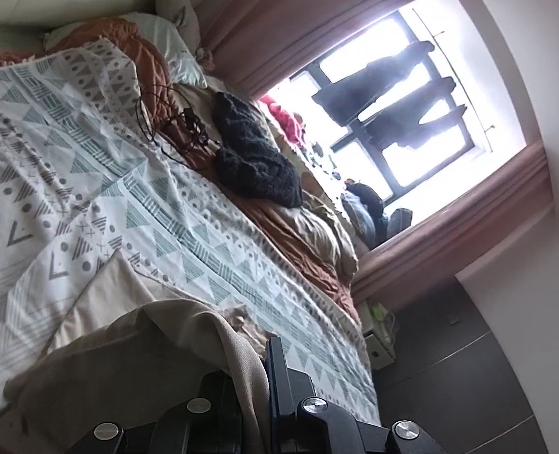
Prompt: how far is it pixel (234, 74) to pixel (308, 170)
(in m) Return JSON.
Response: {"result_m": 0.74}

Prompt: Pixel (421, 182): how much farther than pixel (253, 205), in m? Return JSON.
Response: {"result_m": 1.71}

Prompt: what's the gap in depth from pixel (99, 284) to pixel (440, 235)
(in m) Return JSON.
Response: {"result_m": 1.49}

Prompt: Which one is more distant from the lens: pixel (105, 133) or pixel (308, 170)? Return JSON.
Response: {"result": "pixel (308, 170)"}

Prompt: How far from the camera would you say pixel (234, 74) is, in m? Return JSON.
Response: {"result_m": 1.52}

